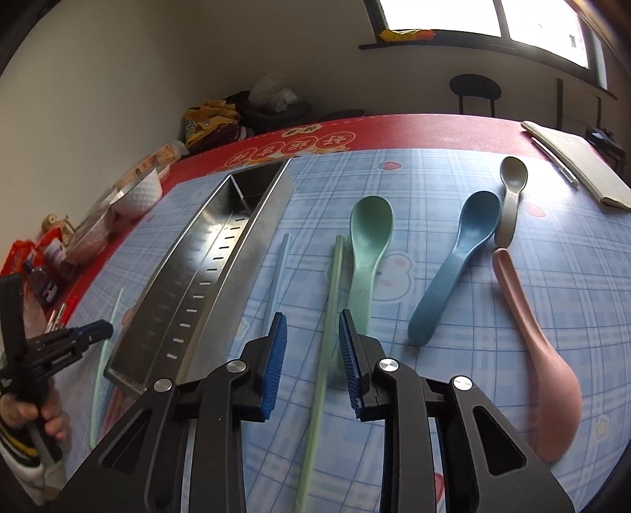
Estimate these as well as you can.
How far do you reckon the light blue chopstick located at <280, 267> is from the long steel tray located at <197, 284> in m? Leave out the unit.
0.093
How far is pixel <196, 378> from me, looking through this camera in m? Leave out the unit.
0.122
How far off is pixel <196, 378> from pixel <293, 112> in m? Leave out the unit.
1.118
For this image, determine the depth of the light blue chopstick located at <280, 267>. Report lengths in m. Leave out the unit.
0.203
